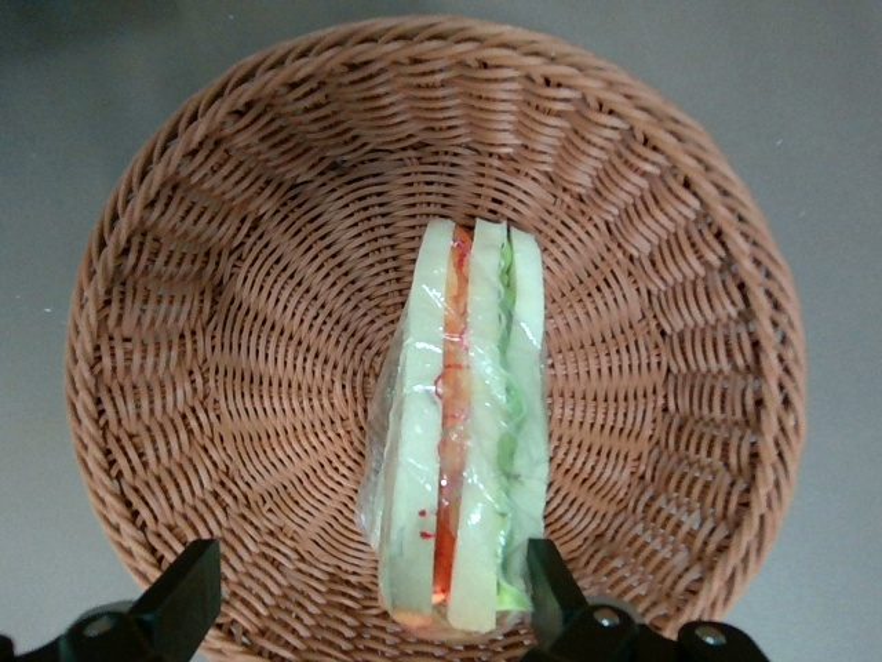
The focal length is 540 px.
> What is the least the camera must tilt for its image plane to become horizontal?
8 degrees.
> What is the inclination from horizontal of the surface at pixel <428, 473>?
21 degrees.
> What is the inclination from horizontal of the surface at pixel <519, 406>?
48 degrees.
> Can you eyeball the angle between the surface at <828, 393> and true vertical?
90 degrees.
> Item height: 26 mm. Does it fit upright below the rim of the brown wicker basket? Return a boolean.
True
